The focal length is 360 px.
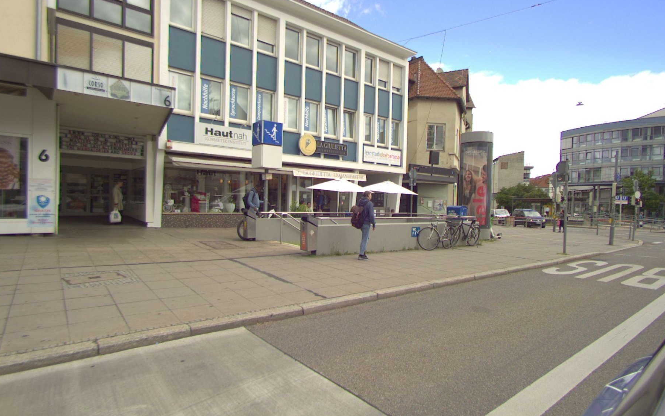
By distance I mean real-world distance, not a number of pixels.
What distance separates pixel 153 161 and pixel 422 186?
17.2 meters

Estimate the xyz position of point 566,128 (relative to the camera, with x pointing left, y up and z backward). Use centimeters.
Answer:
(-4973, 1624, -7833)

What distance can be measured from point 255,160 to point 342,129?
7910 millimetres

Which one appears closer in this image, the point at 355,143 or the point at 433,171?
the point at 355,143

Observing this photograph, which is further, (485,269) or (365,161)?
(365,161)

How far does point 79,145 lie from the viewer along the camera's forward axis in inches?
488

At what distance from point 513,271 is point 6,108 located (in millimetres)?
12368

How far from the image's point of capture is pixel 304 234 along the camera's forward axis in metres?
8.83

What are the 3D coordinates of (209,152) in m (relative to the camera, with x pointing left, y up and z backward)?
(4.98, 2.15, -14.62)

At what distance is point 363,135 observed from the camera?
19.9 meters

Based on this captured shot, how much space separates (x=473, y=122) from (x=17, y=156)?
33.8m

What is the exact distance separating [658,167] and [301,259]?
81730 millimetres

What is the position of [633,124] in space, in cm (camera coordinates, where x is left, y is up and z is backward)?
(-5463, 1462, -6715)

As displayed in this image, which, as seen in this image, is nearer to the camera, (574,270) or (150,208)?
(574,270)

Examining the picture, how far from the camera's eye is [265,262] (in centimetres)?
755

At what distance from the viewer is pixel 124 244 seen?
8.65 m

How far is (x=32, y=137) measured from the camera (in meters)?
8.74

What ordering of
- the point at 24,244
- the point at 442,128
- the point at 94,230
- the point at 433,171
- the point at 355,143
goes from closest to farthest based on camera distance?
the point at 24,244 < the point at 94,230 < the point at 355,143 < the point at 433,171 < the point at 442,128

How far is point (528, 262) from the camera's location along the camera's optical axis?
947cm

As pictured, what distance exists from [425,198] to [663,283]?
17.5 meters

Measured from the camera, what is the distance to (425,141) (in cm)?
2509

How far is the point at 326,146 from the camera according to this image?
17936mm

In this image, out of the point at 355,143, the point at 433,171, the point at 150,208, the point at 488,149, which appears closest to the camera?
the point at 150,208
